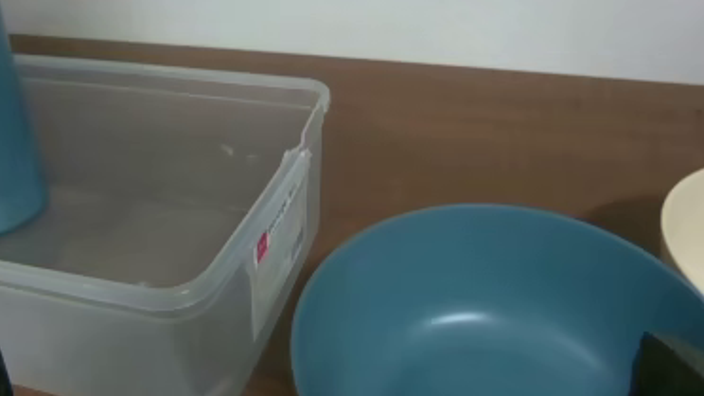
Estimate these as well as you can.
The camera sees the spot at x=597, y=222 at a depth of 15.9 in.
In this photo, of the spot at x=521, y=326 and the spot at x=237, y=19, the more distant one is the spot at x=237, y=19.
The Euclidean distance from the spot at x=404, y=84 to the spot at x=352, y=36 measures 3.5 in.
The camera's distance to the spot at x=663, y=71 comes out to 22.5 in.
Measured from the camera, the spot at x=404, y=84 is 22.8 in away.
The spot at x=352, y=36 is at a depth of 24.6 in.
